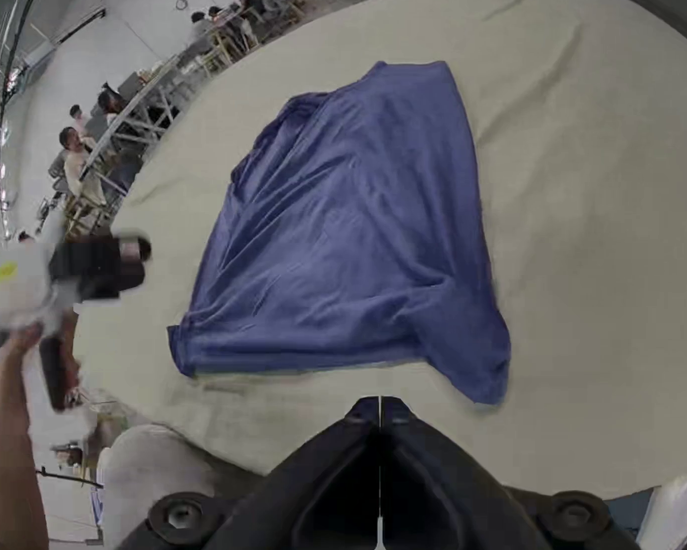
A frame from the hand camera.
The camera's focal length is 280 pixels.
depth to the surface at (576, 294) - 6.8in.
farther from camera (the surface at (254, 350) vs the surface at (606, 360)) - The surface at (254, 350).
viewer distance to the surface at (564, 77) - 9.7in.
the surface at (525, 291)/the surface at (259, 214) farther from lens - The surface at (259, 214).
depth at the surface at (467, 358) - 7.6in.
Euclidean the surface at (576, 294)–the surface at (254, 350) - 12.1in.
